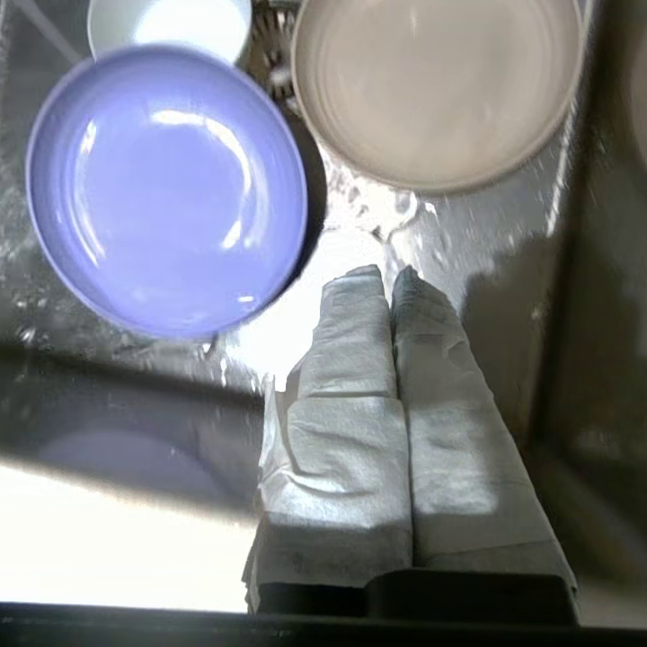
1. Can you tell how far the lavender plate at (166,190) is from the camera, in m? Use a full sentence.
The lavender plate at (166,190) has a depth from the camera of 0.404 m.
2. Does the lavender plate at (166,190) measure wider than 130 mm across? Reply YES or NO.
YES
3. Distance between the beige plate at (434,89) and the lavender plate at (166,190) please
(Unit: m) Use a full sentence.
The Euclidean distance from the beige plate at (434,89) to the lavender plate at (166,190) measures 0.205 m.
